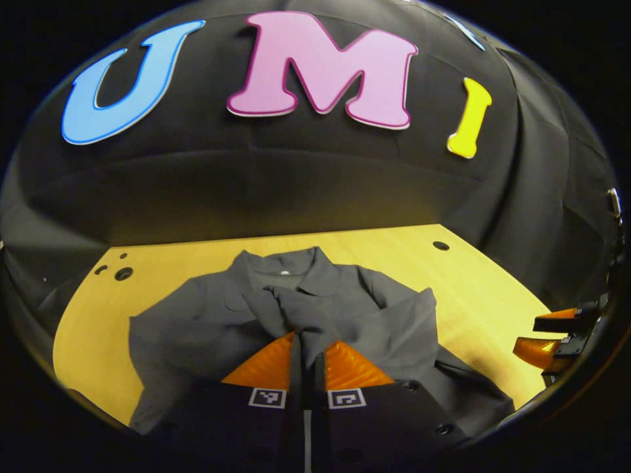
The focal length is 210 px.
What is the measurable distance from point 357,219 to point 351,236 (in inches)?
2.14

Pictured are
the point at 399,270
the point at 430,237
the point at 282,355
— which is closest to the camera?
the point at 282,355

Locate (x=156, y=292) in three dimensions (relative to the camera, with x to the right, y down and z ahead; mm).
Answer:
(-309, 121, 309)

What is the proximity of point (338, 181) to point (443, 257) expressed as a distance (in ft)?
1.19

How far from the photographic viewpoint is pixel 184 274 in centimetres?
36.7

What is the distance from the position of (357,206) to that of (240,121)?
349 mm

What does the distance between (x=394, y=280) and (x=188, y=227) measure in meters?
0.47

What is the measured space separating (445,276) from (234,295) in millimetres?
456

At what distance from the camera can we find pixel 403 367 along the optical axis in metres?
0.20

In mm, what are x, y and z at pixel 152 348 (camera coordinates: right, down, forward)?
(-211, 165, 173)

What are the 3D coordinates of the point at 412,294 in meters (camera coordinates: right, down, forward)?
(0.176, 0.118, 0.338)

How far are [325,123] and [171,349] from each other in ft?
1.56

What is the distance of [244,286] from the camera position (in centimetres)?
34.6

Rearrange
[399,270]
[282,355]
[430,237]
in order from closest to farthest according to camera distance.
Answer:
1. [282,355]
2. [399,270]
3. [430,237]

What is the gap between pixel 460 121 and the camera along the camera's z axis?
389 mm

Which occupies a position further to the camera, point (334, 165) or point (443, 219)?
point (443, 219)

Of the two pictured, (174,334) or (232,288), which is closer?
(174,334)

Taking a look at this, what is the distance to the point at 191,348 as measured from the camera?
0.20m

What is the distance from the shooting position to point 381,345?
9.30 inches

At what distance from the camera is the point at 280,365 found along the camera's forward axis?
0.09 m

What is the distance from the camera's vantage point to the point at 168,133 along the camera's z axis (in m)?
0.26

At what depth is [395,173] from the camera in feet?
1.53

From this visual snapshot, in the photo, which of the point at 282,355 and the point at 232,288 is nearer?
the point at 282,355
